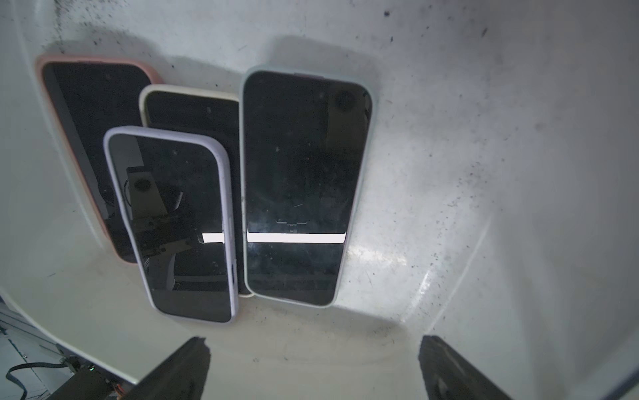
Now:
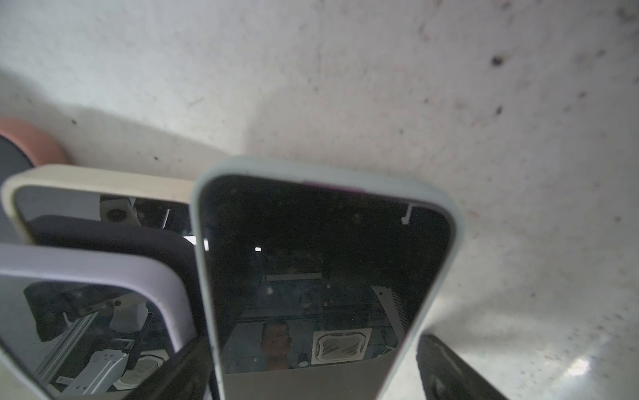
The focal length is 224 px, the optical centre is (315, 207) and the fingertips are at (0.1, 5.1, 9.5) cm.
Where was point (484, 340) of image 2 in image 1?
[411, 197]
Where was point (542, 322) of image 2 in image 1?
[439, 176]
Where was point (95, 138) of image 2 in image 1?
[183, 76]
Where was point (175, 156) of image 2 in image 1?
[227, 83]
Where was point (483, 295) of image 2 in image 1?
[403, 160]
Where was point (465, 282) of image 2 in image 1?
[392, 151]
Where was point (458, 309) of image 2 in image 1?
[391, 174]
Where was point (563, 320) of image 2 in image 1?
[450, 172]
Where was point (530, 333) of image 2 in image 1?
[435, 186]
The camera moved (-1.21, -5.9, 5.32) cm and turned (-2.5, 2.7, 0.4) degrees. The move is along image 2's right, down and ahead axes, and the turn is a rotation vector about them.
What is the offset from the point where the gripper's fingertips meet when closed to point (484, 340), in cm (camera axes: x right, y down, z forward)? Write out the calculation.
Match in image 1: (411, 197)
Lens distortion: small
Without the rotation = (411, 197) rotated by (2.5, -2.7, -0.4) degrees = (399, 187)
Shift in y = 187 − 340 = -153 px
Pixels from centre = 187 − 207 = -20 px
Depth = (focal length × move down − pixels from centre × move ahead) / shift = (224 × (-5.9) − (-20) × 5.32) / (-153) = (-1321.6 − (-106.4)) / (-153) = -1215.2 / (-153) = 7.9 cm
Right of the camera ≈ 6.0 cm
Down from the camera ≈ 4.4 cm
Offset = (right, down, depth) − fingertips = (6.0, 4.4, 7.9) − (0.1, 5.1, 9.5) = (5.9, -0.7, -1.6) cm
Between the fingers? no
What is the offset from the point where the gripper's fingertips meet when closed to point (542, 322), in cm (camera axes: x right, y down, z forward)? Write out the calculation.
Match in image 1: (439, 176)
Lens distortion: small
Without the rotation = (439, 176) rotated by (2.5, -2.7, -0.4) degrees = (426, 166)
Shift in y = 166 − 322 = -156 px
Pixels from centre = 166 − 207 = -41 px
Depth = (focal length × move down − pixels from centre × move ahead) / shift = (224 × (-5.9) − (-41) × 5.32) / (-156) = (-1321.6 − (-218.12)) / (-156) = -1103.48 / (-156) = 7.1 cm
Right of the camera ≈ 7.3 cm
Down from the camera ≈ 3.4 cm
Offset = (right, down, depth) − fingertips = (7.3, 3.4, 7.1) − (0.1, 5.1, 9.5) = (7.2, -1.7, -2.4) cm
Between the fingers? no
